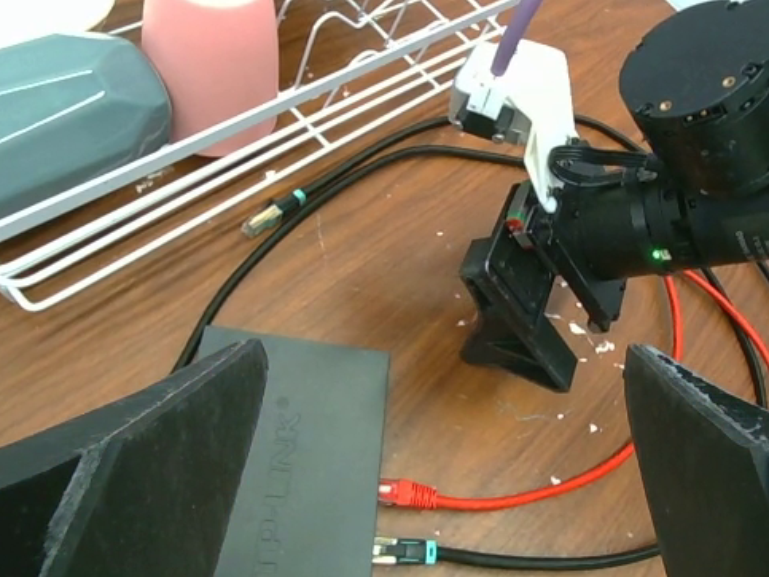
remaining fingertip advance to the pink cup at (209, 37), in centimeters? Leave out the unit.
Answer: 20.9
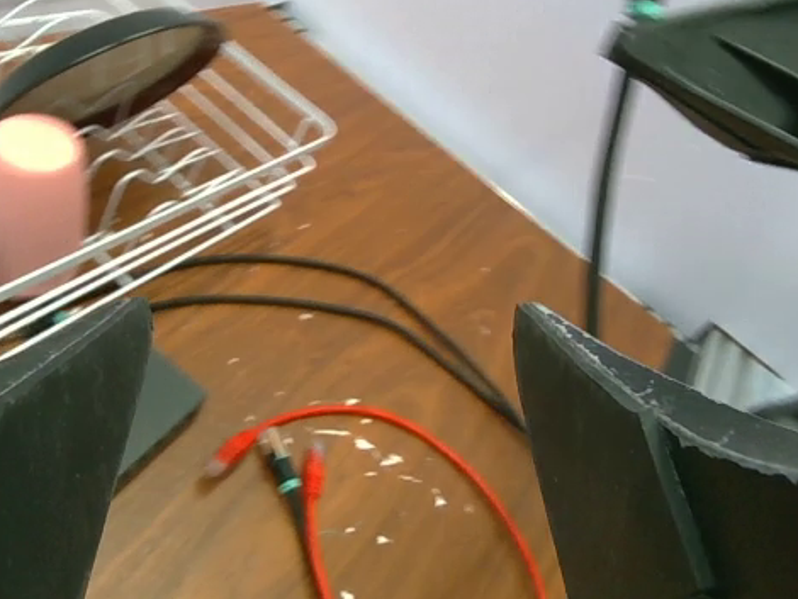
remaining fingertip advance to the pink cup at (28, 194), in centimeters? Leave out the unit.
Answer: 18.6
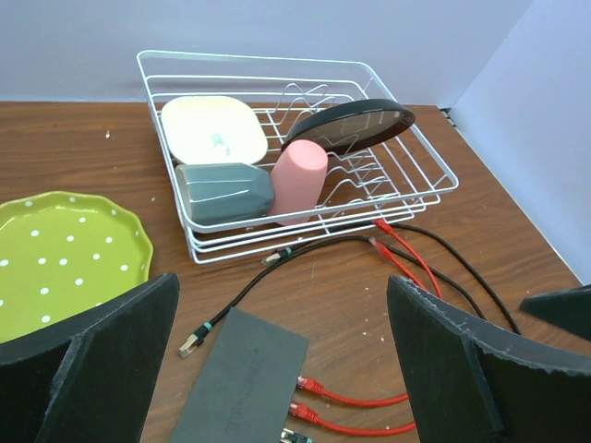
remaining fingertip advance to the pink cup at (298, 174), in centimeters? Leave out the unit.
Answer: 26.0
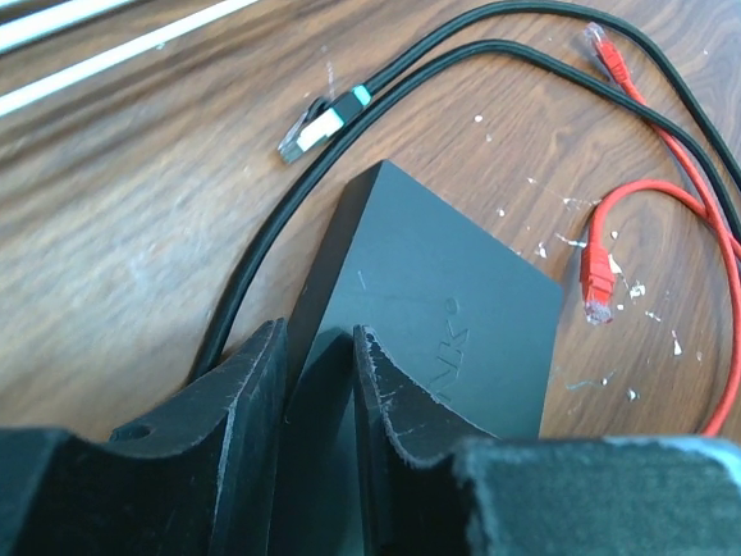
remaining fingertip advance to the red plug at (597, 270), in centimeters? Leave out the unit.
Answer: 7.5
